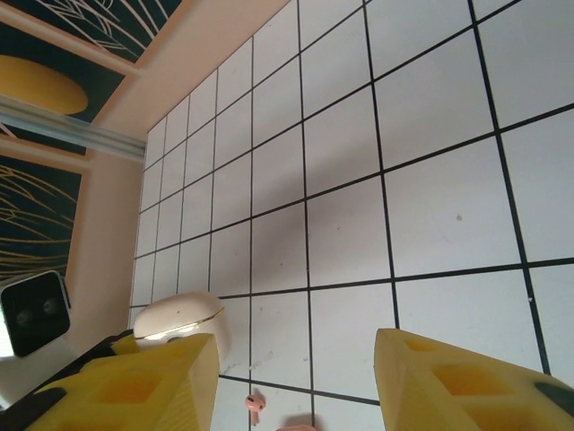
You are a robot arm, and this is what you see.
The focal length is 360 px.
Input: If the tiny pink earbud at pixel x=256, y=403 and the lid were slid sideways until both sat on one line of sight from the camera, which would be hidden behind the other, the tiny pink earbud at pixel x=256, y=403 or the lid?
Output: The tiny pink earbud
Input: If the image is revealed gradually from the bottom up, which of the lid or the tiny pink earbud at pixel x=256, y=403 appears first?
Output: The tiny pink earbud
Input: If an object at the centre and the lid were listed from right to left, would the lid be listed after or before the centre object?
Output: After
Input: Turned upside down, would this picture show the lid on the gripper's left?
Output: No
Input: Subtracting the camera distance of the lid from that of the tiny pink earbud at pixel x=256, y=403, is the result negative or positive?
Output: Positive
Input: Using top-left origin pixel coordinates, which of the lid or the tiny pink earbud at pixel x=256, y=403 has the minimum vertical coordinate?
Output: The lid
